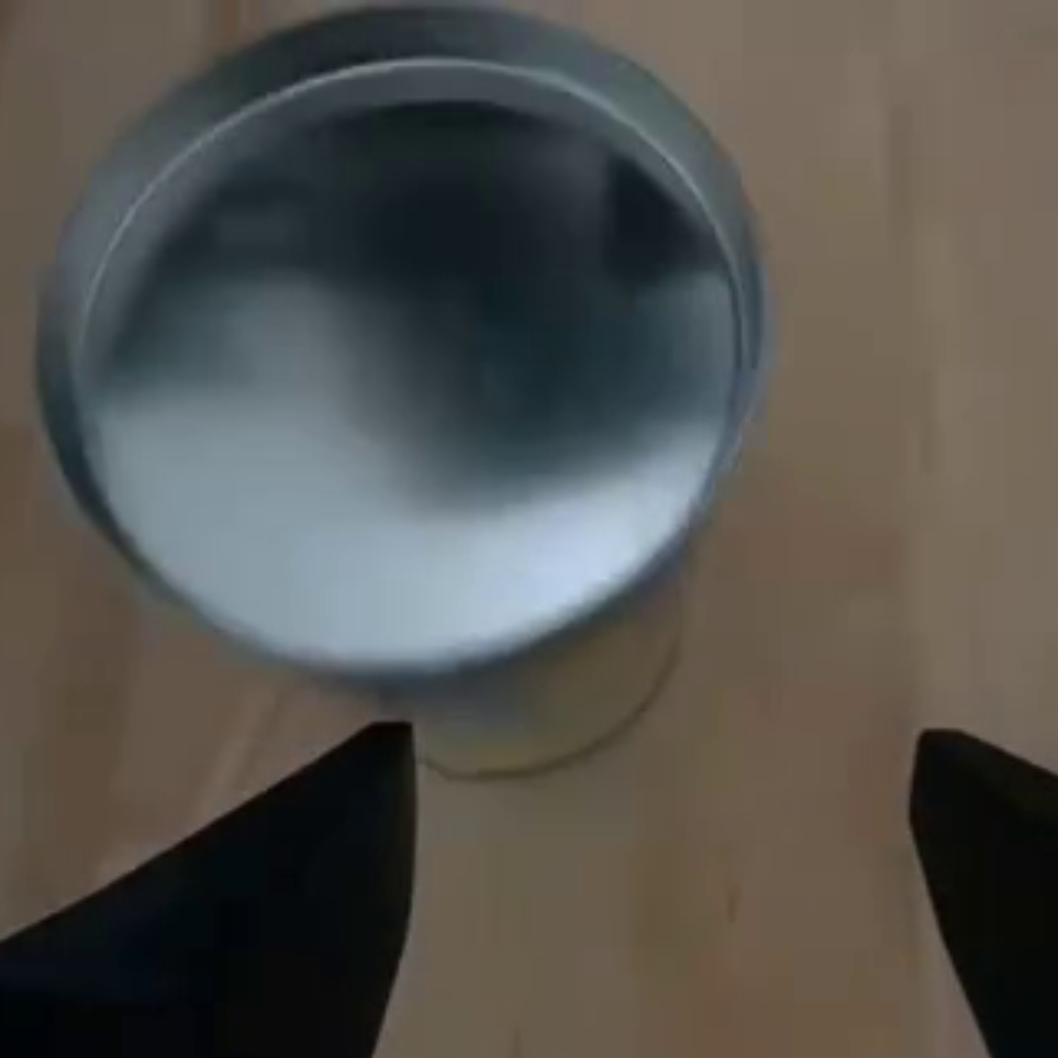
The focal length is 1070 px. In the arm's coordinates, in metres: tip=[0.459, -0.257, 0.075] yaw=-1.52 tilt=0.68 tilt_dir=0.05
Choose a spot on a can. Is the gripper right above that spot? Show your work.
Can: pixel (403, 344)
Spot straight below the gripper: (653, 859)
Error right in the image ≈ -0.029 m
Error up in the image ≈ 0.042 m
Image right, in the arm's axes = (cos(yaw), sin(yaw)) = (cos(-1.52), sin(-1.52)) = (0.051, -0.999)
Image up, in the arm's axes = (-sin(yaw), cos(yaw)) = (0.999, 0.051)
Move = error right · image right + error up · image up = -0.029 · (0.051, -0.999) + 0.042 · (0.999, 0.051) = (0.040, 0.031) m
Target = tip + move = (0.459, -0.257) + (0.040, 0.031) = (0.499, -0.226) m
Distance to move = √(0.040² + 0.031²) = 0.051 m
Lined up (within 0.02 m)? 0.051 ≥ 0.02, so no
